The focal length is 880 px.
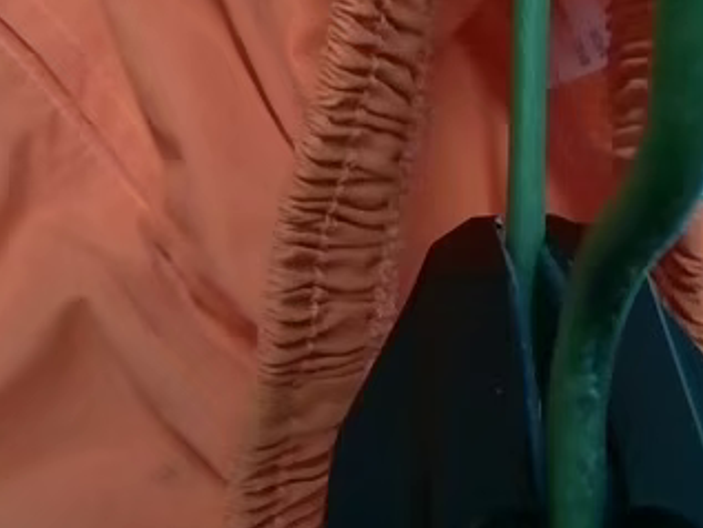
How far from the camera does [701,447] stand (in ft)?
0.201

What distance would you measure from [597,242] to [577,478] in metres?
0.016

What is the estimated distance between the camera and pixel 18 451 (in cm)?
16.1

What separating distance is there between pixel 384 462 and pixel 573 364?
15mm

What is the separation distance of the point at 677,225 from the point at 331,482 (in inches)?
1.21

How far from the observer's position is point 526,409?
6.4cm

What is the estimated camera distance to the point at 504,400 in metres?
0.064

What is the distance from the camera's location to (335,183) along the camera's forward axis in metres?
0.099

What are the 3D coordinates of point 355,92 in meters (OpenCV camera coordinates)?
(0.001, -0.019, 0.096)

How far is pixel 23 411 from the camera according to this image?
0.160 meters

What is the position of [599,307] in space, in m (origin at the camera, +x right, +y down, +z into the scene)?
(0.018, 0.003, 0.063)

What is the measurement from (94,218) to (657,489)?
124 millimetres

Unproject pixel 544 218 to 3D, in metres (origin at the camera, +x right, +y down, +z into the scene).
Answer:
(0.019, -0.004, 0.085)

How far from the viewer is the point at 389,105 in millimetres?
97

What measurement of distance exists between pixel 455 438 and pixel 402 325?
0.054 ft

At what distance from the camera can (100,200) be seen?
0.162 m

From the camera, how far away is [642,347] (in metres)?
0.068
